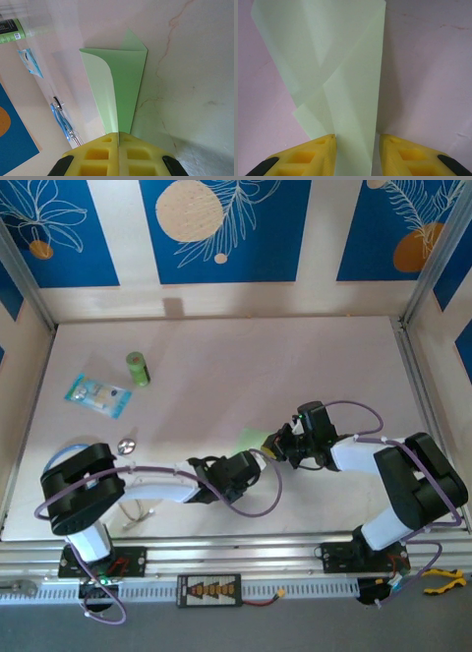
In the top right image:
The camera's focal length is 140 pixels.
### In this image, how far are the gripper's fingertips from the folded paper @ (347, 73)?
48 millimeters

